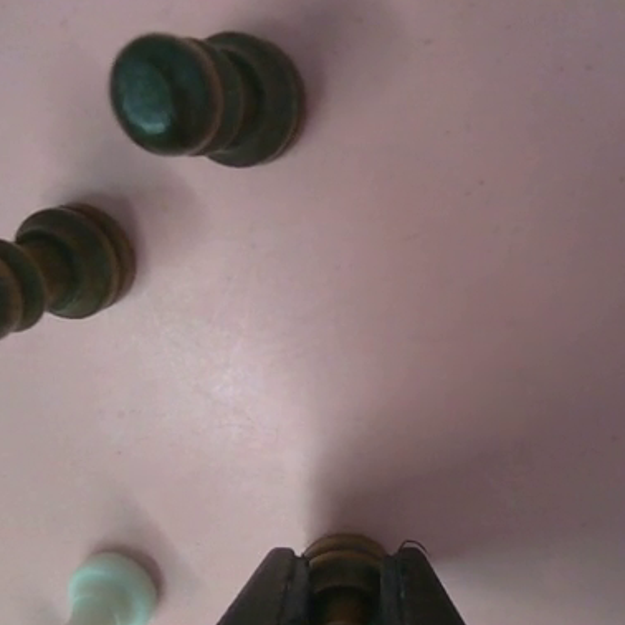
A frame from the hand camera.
**Question:** width of the dark pawn located at (220, 98)?
**Answer:** 1.1 cm

